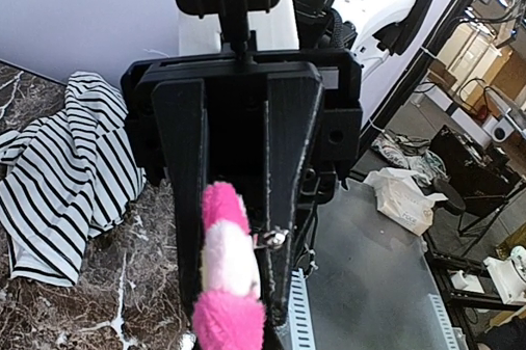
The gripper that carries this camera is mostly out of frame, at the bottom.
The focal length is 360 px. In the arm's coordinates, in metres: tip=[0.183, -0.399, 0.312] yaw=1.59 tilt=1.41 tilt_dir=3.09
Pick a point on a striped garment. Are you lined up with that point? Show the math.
Striped garment: at (71, 183)
Where the gripper would land, going straight down: below the picture
Offset right in the picture: about -0.115 m
Offset up in the picture: about 0.289 m
Picture right, in the arm's axes = (cos(yaw), sin(yaw)) = (cos(1.59), sin(1.59)) = (-0.019, 1.000)
Picture up, in the arm's axes = (-sin(yaw), cos(yaw)) = (-1.000, -0.019)
Move = offset right * picture right + offset up * picture up = -0.115 * (-0.019, 1.000) + 0.289 * (-1.000, -0.019) = (-0.287, -0.120) m
Target = tip + move = (0.183, -0.399) + (-0.287, -0.120) = (-0.104, -0.519) m
Distance to move = sqrt((-0.287)^2 + (-0.120)^2) = 0.311 m
Lined up (within 0.02 m)? 0.311 >= 0.02, so no
